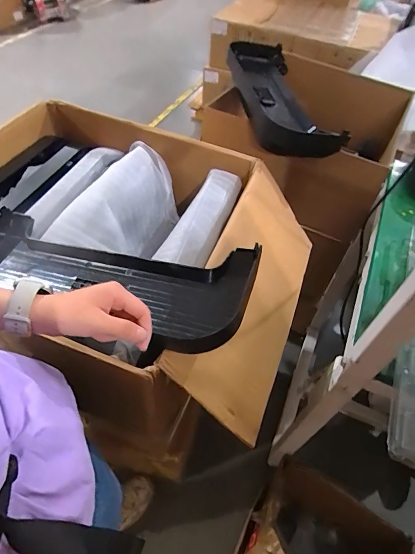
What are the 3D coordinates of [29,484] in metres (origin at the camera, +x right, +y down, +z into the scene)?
(-0.146, 0.169, 0.291)

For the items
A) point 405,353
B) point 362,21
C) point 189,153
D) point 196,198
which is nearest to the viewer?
point 405,353

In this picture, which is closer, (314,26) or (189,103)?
(314,26)

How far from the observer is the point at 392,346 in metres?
0.491

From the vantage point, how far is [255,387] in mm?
607

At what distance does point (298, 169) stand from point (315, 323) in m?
0.660

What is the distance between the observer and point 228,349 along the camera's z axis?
0.547 m

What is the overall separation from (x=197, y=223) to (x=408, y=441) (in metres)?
0.468

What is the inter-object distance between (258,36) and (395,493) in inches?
74.07

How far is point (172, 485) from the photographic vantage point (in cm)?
115.2

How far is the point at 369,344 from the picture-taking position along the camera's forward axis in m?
0.502

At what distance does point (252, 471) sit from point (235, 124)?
1049mm

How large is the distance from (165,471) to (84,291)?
33.34 inches

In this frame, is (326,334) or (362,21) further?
(362,21)

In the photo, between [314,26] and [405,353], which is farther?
[314,26]

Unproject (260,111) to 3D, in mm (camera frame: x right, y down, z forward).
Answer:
(126, -391, 843)

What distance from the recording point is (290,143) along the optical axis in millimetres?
812

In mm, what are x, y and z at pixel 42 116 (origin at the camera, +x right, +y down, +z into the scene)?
(-408, -396, 880)

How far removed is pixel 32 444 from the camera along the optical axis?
1.008 ft

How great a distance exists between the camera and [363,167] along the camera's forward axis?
87.1 cm

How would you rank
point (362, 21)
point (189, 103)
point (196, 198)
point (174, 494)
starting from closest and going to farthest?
point (196, 198), point (174, 494), point (362, 21), point (189, 103)

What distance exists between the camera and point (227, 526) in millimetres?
1049

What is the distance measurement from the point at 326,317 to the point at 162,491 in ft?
2.711
